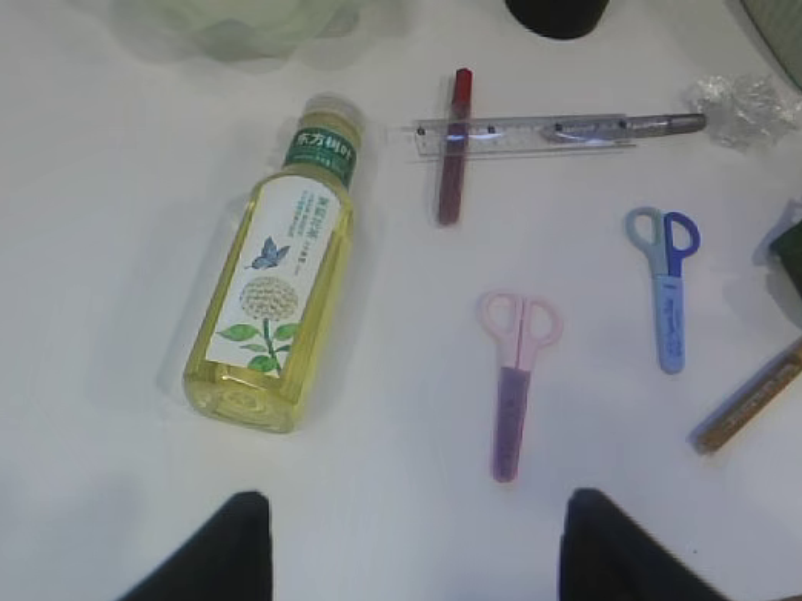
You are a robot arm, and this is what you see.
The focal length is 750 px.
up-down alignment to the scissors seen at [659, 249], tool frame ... Down by 2.1 inches
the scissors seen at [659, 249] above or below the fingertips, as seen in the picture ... Above
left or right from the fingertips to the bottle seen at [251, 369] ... Left
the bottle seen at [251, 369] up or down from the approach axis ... Down
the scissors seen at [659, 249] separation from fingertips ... 17.3 inches
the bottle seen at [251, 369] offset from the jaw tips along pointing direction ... 9.2 inches
